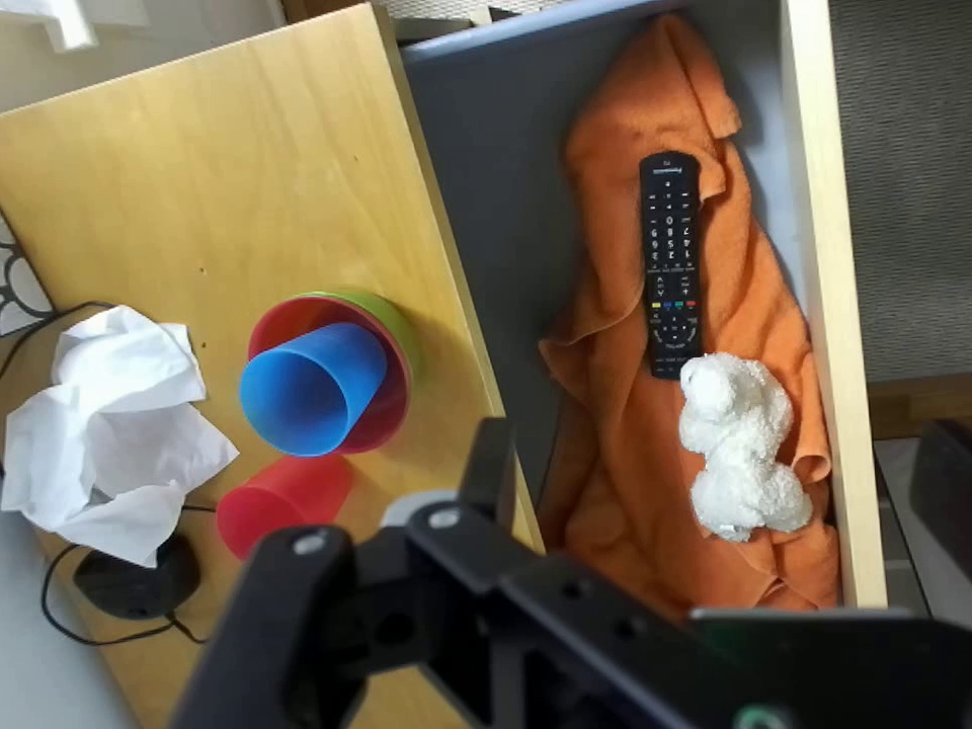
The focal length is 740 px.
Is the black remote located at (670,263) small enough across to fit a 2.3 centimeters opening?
no
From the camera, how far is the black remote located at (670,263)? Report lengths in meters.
0.678 meters
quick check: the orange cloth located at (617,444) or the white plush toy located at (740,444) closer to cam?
the white plush toy
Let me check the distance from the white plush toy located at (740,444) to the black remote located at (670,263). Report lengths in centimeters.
17.5 centimeters
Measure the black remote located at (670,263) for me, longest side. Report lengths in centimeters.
21.1 centimeters
